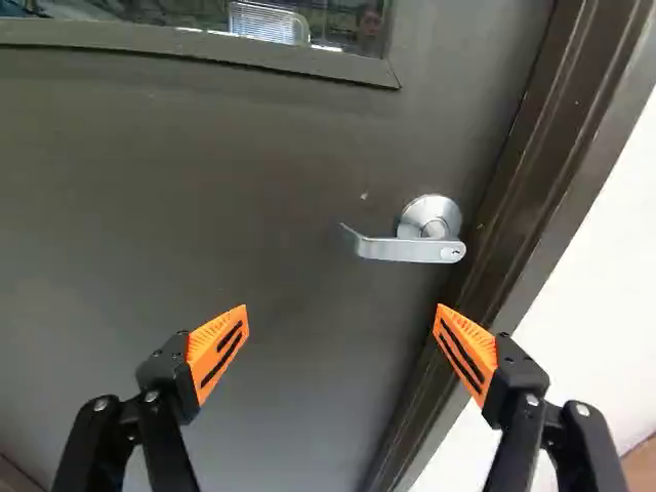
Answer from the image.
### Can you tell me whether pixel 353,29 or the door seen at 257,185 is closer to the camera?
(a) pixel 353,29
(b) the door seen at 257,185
(a) pixel 353,29

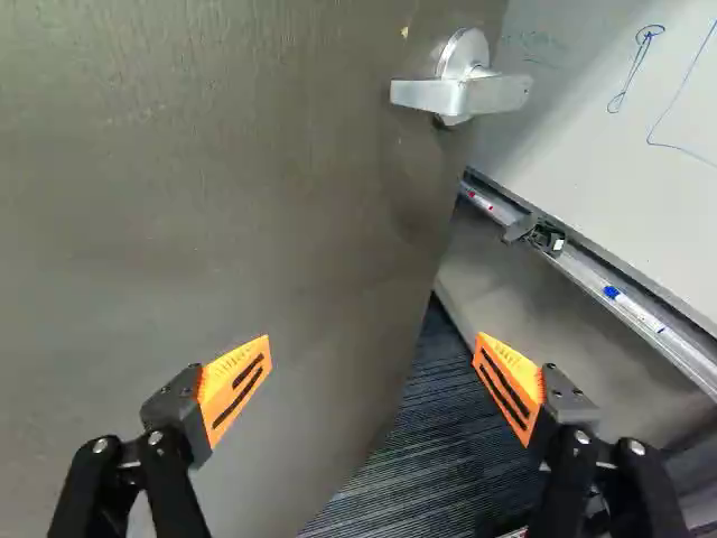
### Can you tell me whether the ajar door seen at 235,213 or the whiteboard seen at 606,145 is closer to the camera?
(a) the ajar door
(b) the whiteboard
(a) the ajar door

